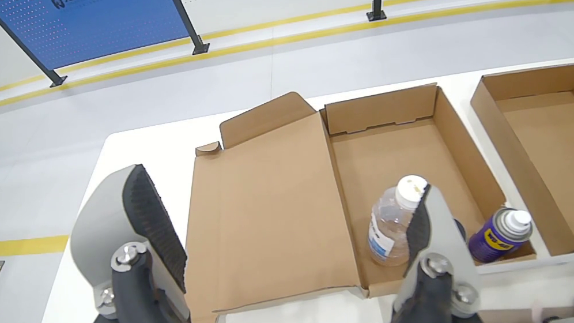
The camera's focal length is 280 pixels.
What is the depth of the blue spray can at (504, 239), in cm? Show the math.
Physical size ~ 4.7 cm
Endpoints: (488, 219), (513, 251)
Size in the image = sqrt((513 - 488)**2 + (251 - 219)**2) = 41 px
Depth = focal length * physical size / size in the image = 280 * 4.7 / 41 = 32.1 cm
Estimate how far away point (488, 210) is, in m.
0.400
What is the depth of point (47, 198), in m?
1.653
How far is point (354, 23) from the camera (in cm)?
218.0
